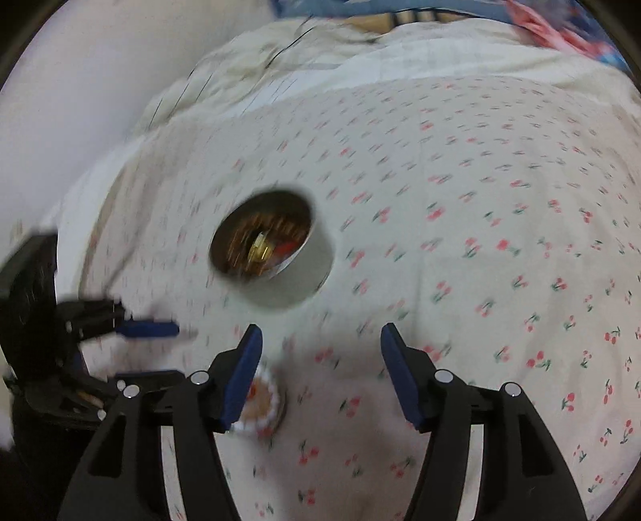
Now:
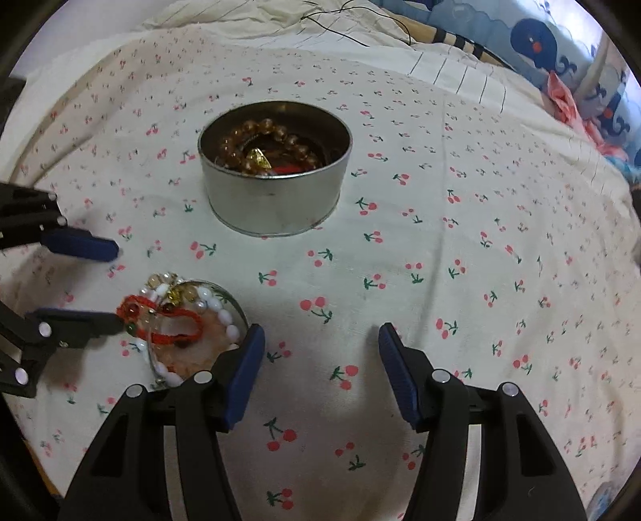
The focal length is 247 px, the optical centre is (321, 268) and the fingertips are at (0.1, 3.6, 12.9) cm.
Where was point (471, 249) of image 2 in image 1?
[456, 265]
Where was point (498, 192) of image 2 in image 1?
[487, 178]
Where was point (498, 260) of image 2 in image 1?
[489, 264]
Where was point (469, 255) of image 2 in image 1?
[454, 272]
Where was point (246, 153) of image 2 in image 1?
[248, 251]
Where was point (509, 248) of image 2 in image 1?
[503, 243]
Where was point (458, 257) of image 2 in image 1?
[442, 279]
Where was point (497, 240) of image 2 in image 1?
[487, 240]
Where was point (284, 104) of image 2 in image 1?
[260, 196]
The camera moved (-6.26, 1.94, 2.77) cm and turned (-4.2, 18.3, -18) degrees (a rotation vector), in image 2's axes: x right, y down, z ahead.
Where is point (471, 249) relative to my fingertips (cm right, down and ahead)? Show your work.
In image 1: (456, 265)
Lens distortion: too large to triangulate
Depth by eye ~ 14.6 cm
Right of the camera ~ 10.2 cm
Down from the camera ~ -1.3 cm
Offset = (right, down, depth) - fingertips = (10.2, -1.3, 14.6) - (0.1, 3.6, 12.9) = (10.1, -4.9, 1.7) cm
Between the fingers? no
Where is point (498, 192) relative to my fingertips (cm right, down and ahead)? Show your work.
In image 1: (487, 178)
Lens distortion: too large to triangulate
Depth by eye ~ 18.7 cm
Right of the camera ~ 17.2 cm
Down from the camera ~ -7.4 cm
Offset = (right, down, depth) - fingertips = (17.2, -7.4, 18.7) - (0.1, 3.6, 12.9) = (17.1, -11.0, 5.8) cm
Between the fingers? no
